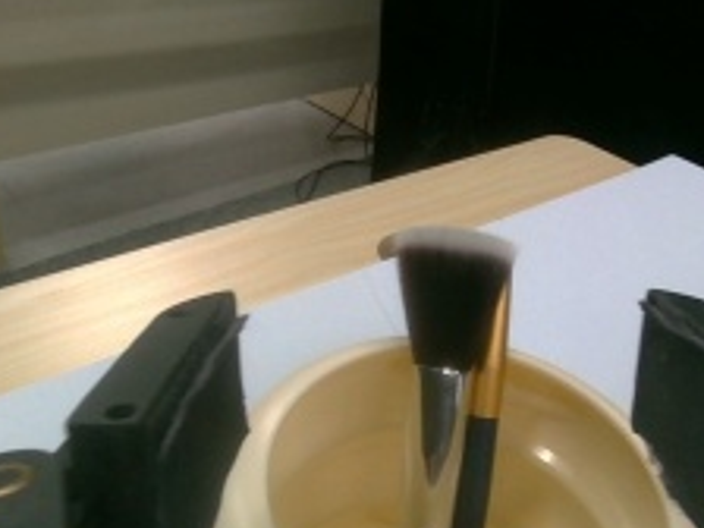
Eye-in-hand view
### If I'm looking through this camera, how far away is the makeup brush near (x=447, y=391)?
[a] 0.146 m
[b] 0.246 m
a

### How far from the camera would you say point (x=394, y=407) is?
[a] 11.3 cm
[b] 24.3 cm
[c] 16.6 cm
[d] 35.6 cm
c

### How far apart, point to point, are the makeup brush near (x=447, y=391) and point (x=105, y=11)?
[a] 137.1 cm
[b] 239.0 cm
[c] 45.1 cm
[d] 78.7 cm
a

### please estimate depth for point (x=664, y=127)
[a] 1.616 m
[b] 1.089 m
b

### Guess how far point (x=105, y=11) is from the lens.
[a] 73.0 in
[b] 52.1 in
b

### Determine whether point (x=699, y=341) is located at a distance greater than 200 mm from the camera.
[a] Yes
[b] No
b

